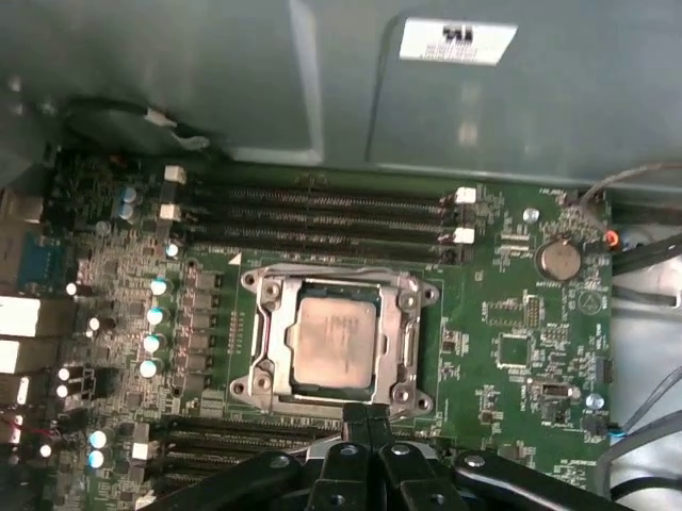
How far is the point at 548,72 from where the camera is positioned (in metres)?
0.131

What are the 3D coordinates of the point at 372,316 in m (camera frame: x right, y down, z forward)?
(0.017, 0.028, 0.211)

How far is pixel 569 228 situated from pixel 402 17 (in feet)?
0.533

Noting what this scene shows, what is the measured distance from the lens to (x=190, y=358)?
0.210 m

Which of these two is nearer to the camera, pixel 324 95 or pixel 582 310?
pixel 324 95

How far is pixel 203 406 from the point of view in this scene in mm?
214

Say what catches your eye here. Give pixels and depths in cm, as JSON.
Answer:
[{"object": "cpu cover", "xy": [264, 341], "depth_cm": 21.3}]

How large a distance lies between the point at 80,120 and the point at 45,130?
0.061ft

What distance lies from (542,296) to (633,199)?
0.263ft

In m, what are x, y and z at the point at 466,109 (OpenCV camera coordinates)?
(0.048, -0.057, 0.158)

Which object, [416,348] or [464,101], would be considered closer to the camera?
[464,101]

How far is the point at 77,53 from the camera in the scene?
0.477 ft

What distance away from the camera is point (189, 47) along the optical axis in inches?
5.45

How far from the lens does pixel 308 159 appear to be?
22.5 cm

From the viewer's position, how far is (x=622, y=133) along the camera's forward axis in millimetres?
166

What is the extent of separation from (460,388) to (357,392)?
0.053m

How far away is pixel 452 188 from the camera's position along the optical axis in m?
0.225
